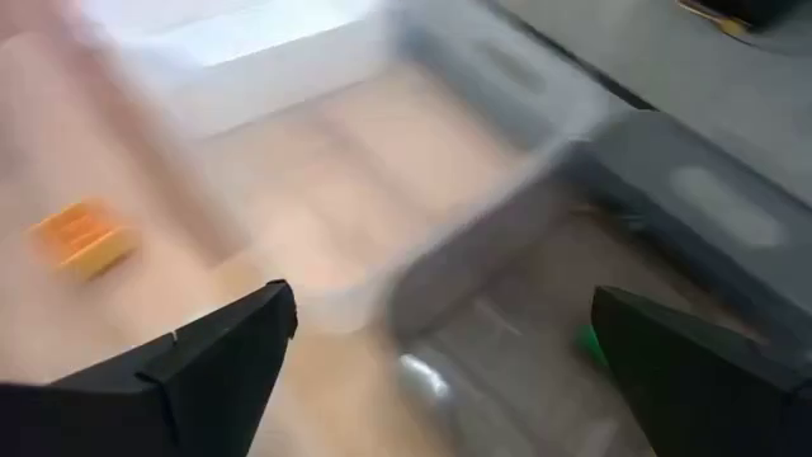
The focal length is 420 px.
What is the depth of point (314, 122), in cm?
30.4
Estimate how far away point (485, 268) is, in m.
0.25
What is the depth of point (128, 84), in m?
0.31
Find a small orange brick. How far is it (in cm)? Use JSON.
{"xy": [80, 238], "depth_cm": 21.9}
